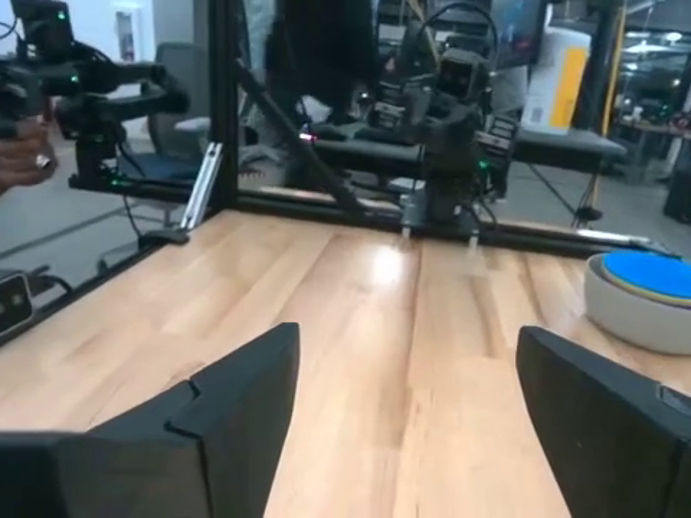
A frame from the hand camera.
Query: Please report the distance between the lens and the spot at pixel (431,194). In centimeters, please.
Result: 74.0 cm
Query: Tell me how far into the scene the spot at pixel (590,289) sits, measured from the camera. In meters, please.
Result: 0.514 m
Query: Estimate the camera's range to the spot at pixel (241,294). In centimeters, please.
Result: 51.6 cm
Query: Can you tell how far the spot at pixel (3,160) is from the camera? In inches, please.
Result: 24.6 in
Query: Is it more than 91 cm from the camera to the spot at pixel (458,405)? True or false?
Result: false
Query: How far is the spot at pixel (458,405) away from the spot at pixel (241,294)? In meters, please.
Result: 0.261 m
